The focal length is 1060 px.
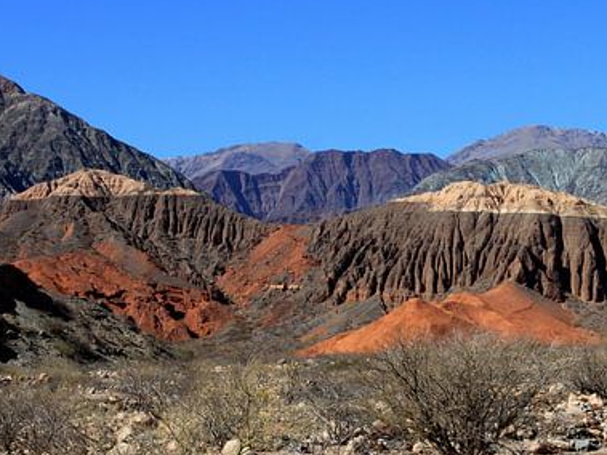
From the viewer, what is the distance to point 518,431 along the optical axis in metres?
12.4

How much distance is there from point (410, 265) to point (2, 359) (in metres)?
39.1

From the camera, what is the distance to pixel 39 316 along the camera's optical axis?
46.0 m

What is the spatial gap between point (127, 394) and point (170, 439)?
29.3 feet

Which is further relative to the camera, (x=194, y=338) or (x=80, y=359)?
(x=194, y=338)

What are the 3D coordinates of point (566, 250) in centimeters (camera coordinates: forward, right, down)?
(7031, 1766, 157)

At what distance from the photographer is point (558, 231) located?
7154 centimetres

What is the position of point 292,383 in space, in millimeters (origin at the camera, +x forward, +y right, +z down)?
(18460, -181, 2694)

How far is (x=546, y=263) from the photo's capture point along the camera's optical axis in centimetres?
6891

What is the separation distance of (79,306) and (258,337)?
14814 millimetres

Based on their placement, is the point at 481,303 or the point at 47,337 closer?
the point at 47,337

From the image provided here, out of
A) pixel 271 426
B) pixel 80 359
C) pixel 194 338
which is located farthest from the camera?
pixel 194 338

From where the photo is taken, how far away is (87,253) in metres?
82.0

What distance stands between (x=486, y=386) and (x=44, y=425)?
541 cm

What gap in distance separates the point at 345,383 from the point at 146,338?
3495cm

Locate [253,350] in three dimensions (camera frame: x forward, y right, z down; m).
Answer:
(56.35, -2.55, 6.43)

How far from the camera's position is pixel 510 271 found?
68.6 m

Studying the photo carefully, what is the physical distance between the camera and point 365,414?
13.5m

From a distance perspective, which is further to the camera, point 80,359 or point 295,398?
point 80,359

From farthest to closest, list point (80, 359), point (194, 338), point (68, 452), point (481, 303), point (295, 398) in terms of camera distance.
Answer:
point (194, 338), point (481, 303), point (80, 359), point (295, 398), point (68, 452)

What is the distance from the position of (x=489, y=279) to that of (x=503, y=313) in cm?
1666

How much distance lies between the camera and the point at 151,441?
479 inches

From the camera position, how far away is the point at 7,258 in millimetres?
79671
